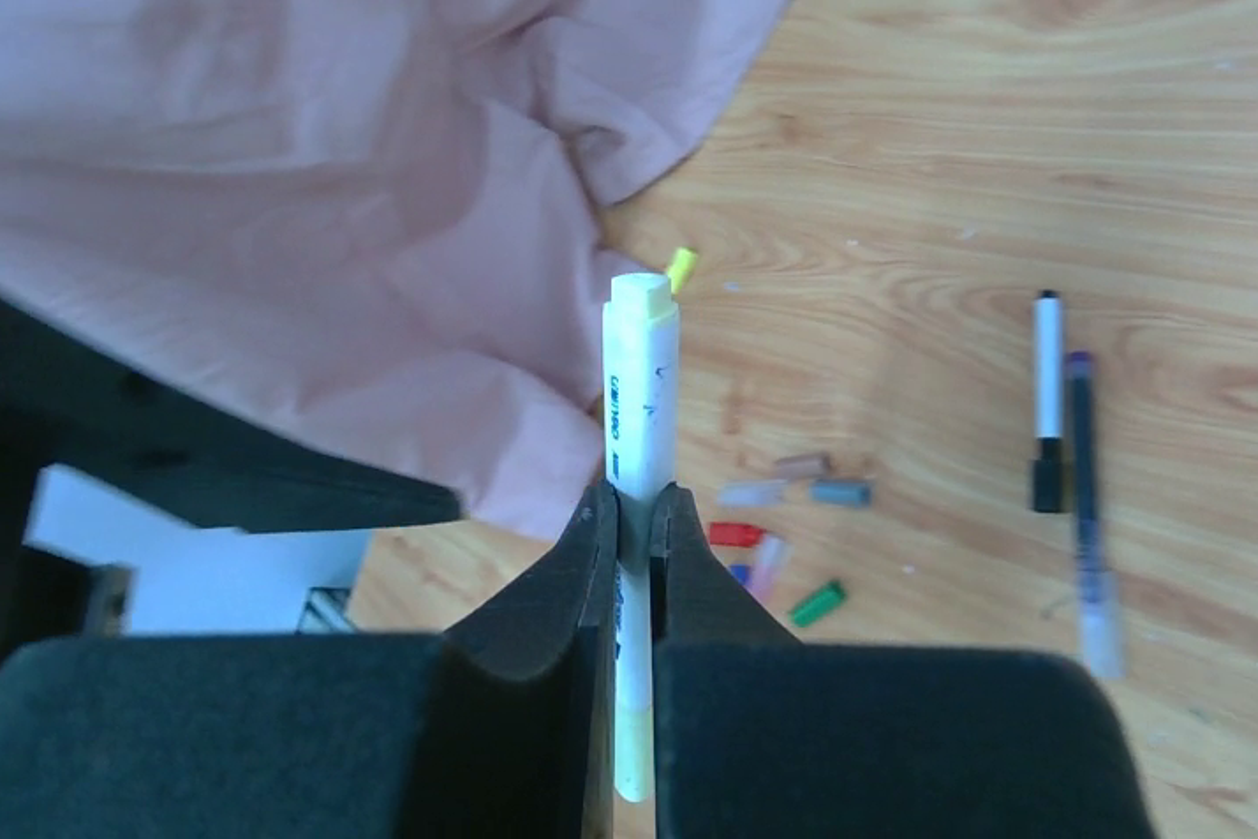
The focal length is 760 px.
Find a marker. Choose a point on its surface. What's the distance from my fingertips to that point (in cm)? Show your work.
Where the fingertips would meet: at (644, 511), depth ≈ 14.9 cm
Marker: at (1095, 575), depth ≈ 32.3 cm
Ahead = object depth - fingertip depth = 32.3 - 14.9 = 17.4 cm
Right of the fingertips ≈ 18.6 cm
Down from the fingertips ≈ 5.1 cm
Distance = √(ahead² + right² + down²) = √(17.4² + 18.6² + 5.1²) = 26.0 cm
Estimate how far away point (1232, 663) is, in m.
0.291
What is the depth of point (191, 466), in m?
0.168
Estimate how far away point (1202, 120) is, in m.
0.336
